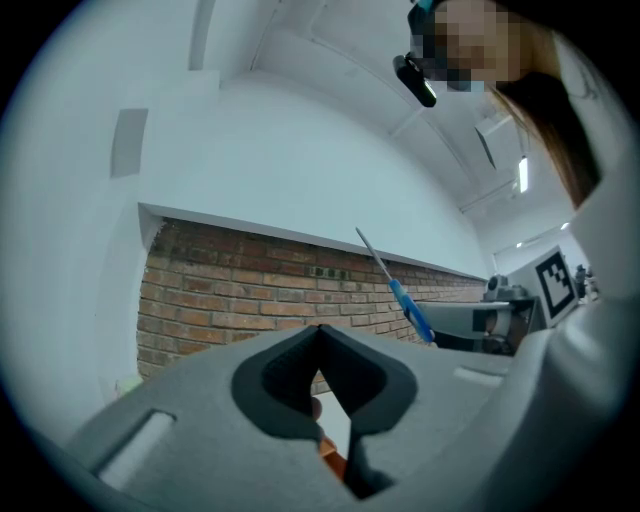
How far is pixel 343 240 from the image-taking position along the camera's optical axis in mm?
646

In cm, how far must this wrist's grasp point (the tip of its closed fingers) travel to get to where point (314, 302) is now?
57.2

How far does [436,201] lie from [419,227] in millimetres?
957

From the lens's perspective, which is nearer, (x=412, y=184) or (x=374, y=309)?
(x=374, y=309)

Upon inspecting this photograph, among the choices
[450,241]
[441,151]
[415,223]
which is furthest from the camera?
[441,151]

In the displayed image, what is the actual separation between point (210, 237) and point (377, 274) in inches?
35.10

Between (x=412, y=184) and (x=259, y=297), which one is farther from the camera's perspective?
(x=412, y=184)

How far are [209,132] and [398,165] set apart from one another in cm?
155.2

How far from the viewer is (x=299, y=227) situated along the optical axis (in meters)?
0.56

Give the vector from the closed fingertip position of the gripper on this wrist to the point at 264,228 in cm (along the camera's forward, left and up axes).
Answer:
(42.1, 20.8, 14.2)

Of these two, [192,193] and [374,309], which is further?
[374,309]

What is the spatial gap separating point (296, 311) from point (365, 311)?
38.4 cm

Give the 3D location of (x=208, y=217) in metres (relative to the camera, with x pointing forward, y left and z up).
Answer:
(0.445, 0.380, 0.121)

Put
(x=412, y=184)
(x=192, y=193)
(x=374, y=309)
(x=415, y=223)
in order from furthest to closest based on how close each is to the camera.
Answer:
(x=412, y=184) > (x=415, y=223) > (x=374, y=309) > (x=192, y=193)

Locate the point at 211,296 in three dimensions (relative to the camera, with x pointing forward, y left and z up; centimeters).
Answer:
(47.8, 39.8, -16.2)

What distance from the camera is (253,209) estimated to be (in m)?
0.50

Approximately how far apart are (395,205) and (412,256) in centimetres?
37.2

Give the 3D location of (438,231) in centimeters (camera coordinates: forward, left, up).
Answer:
(126.2, -117.5, 20.9)

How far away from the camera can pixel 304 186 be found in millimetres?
638

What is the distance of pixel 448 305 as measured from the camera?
0.363ft

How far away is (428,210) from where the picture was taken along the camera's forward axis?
1292mm

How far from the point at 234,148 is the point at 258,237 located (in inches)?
16.26

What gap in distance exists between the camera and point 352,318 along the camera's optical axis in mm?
715

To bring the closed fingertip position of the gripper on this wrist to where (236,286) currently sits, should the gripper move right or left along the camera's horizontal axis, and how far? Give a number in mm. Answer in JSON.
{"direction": "left", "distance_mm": 326}

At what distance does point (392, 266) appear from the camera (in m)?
0.97

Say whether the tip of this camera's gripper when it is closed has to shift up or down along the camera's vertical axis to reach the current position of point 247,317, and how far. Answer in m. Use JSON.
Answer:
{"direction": "down", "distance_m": 0.192}

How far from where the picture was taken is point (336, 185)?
74.0 cm
